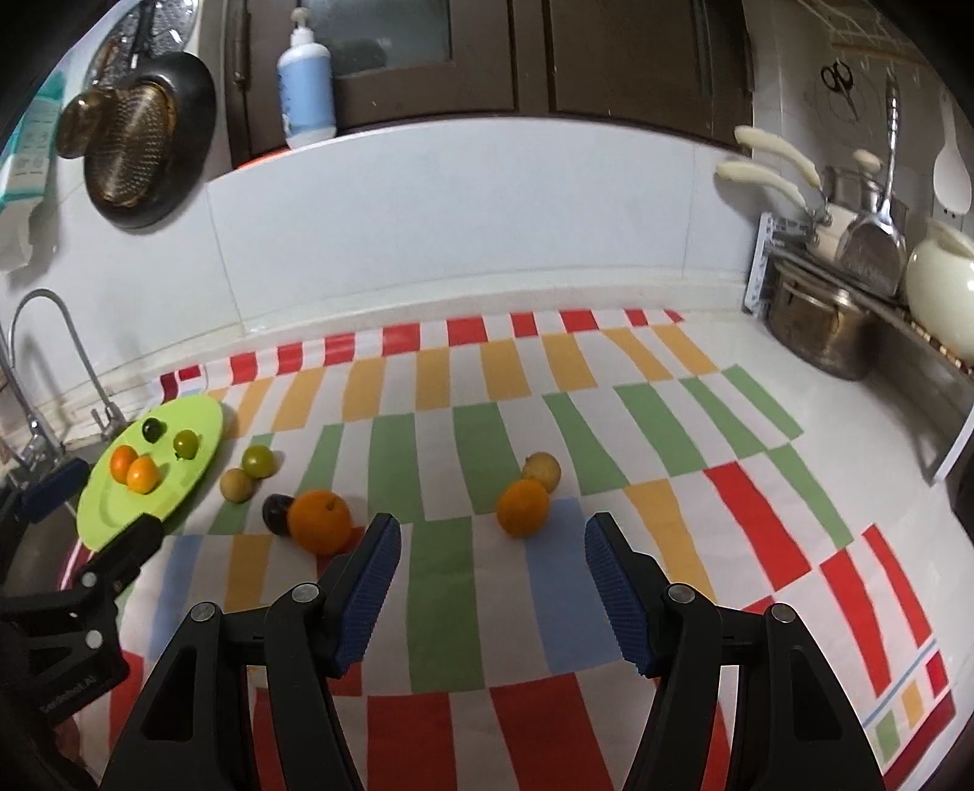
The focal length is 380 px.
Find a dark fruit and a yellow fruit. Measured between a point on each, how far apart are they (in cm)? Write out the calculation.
Dark fruit: pixel (275, 506), depth ≈ 20.6 cm
Yellow fruit: pixel (522, 506), depth ≈ 20.7 cm
Gap in the image plane ≈ 15.6 cm
Depth gap = 20.7 - 20.6 = 0.1 cm
Total distance = √(gap in the image plane² + depth gap²) = √(15.6² + 0.1²) = 15.6 cm
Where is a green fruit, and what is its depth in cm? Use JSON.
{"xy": [259, 462], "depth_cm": 25.2}
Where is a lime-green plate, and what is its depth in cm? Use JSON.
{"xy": [184, 413], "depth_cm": 31.8}
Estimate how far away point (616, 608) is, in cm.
8.3
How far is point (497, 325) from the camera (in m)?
0.420
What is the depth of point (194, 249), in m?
0.306
